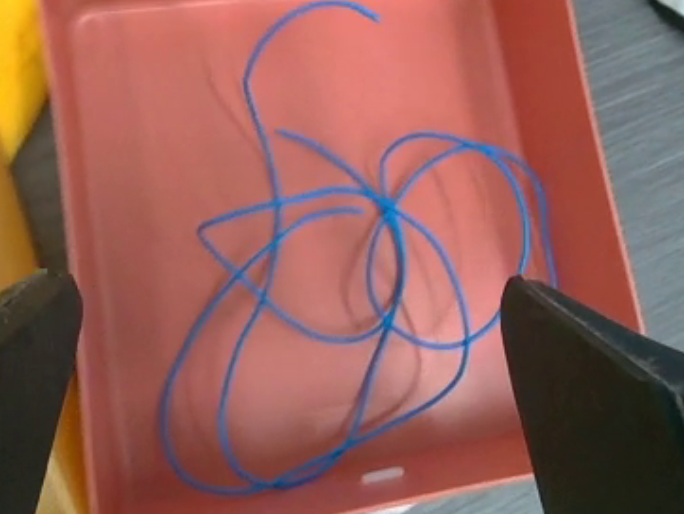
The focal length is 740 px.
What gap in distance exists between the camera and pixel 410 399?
29.6 cm

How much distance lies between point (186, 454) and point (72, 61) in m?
0.154

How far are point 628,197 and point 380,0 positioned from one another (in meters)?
0.136

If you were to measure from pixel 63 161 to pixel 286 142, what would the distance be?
3.83 inches

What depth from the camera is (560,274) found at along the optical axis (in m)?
0.297

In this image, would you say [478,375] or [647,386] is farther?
[478,375]

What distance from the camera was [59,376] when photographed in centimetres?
13.8

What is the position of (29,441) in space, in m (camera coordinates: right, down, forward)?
(-0.052, 0.030, 0.122)

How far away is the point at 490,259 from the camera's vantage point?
0.307m

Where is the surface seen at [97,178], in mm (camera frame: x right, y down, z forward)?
(-93, -30, 275)

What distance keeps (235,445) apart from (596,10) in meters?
0.242

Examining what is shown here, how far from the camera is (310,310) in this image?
29.0cm

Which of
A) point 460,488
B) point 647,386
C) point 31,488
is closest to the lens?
point 647,386

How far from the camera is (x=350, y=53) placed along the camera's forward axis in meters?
0.301

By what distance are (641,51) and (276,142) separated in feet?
0.563

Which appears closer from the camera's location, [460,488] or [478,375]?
[460,488]

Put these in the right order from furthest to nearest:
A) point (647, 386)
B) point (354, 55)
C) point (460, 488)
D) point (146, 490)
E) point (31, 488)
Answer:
point (354, 55)
point (146, 490)
point (460, 488)
point (31, 488)
point (647, 386)

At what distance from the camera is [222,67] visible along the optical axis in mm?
289

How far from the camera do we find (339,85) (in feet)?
0.983

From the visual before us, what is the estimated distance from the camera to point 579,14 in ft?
1.074

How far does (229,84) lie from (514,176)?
12.4 centimetres

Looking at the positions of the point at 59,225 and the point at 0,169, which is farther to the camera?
the point at 59,225

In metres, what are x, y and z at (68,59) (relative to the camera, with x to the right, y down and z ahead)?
(-0.104, -0.075, 0.271)
